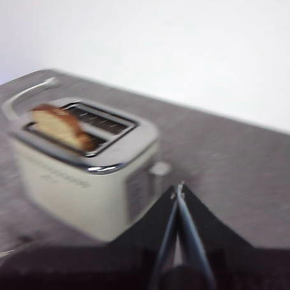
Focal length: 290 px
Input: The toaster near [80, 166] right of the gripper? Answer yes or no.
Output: no
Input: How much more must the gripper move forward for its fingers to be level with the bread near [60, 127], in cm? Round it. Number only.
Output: 31
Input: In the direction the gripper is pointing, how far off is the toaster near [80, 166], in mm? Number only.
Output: 263
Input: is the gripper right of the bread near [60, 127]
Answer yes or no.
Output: yes
